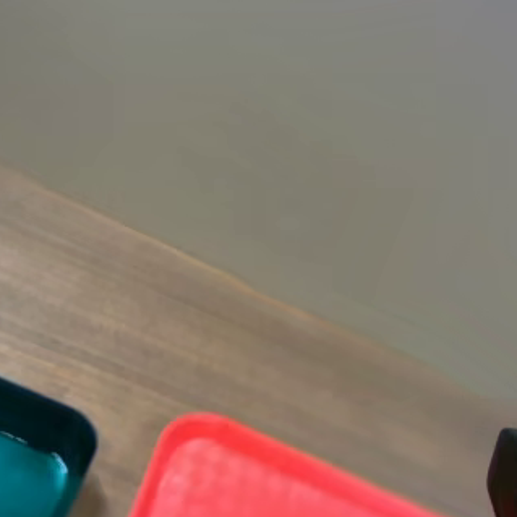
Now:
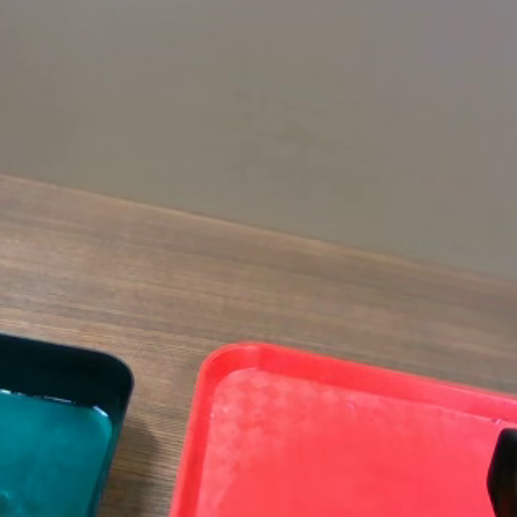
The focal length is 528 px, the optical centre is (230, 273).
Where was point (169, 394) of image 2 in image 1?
[127, 453]
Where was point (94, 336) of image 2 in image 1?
[69, 374]
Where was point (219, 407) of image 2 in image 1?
[170, 477]
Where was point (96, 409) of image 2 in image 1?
[55, 456]
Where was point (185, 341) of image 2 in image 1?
[153, 396]
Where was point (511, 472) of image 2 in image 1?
on the gripper
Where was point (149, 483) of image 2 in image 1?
out of view
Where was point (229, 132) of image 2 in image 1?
[241, 191]
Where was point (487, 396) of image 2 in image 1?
[418, 513]
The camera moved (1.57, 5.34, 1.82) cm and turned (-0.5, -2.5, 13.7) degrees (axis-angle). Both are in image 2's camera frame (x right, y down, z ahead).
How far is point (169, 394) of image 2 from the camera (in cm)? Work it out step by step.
Same point in image 1: (127, 453)
Lens distortion: small
With the camera's turn undone = (127, 453) rotated by (0.5, 2.5, -13.7) degrees = (195, 463)
Disparity in y = 463 - 394 = 69 px
Pixels from centre = 463 - 273 = 190 px
Depth = (focal length × move down - pixels from centre × move ahead) / disparity = (528 × 5.34 - 190 × 1.82) / 69 = (2819.52 - 345.8) / 69 = 2473.72 / 69 = 35.9 cm
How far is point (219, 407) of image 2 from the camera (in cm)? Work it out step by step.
Same point in image 1: (170, 477)
Lens distortion: small
With the camera's turn undone = (170, 477) rotated by (0.5, 2.5, -13.7) degrees = (242, 477)
Disparity in y = 477 - 407 = 70 px
Pixels from centre = 477 - 273 = 204 px
Depth = (focal length × move down - pixels from centre × move ahead) / disparity = (528 × 5.34 - 204 × 1.82) / 70 = (2819.52 - 371.28) / 70 = 2448.24 / 70 = 35.0 cm
